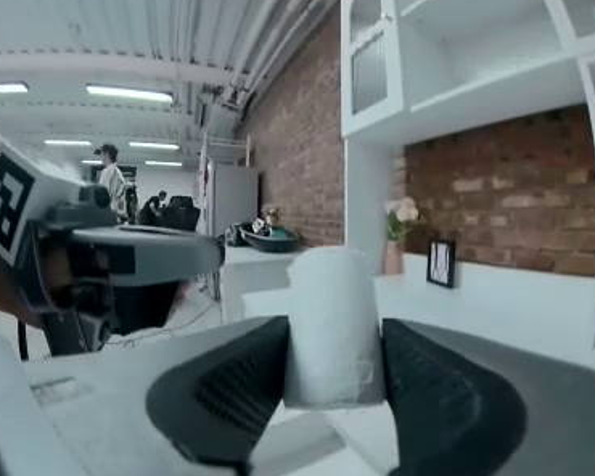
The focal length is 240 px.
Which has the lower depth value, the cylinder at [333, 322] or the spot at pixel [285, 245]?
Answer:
cylinder at [333, 322]
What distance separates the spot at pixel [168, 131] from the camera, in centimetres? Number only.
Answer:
510.7
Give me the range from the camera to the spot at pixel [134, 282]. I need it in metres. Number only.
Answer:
0.156
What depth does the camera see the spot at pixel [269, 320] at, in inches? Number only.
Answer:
4.1
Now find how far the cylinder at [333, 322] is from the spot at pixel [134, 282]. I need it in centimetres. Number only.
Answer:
13.9
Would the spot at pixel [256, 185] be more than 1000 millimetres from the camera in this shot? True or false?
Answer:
True.
